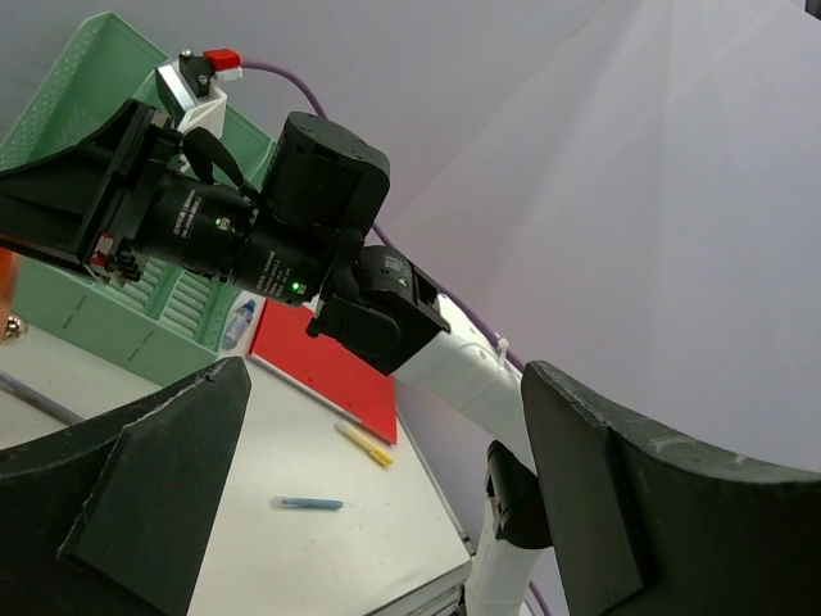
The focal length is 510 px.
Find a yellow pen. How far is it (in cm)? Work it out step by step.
Location: (343, 426)
Edge pixels: (337, 422), (390, 463)
Size in the image = sqrt((390 - 337)^2 + (463 - 422)^2) = 67 px
Actual size: about 11.7 cm
Distance from the camera = focal length * actual size / size in the image = 510 * 11.7 / 67 = 89.1 cm
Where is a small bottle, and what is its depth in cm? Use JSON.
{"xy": [244, 315], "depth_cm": 83.4}
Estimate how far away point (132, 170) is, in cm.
28.3
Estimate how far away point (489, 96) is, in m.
1.013
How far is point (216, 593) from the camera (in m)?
0.529
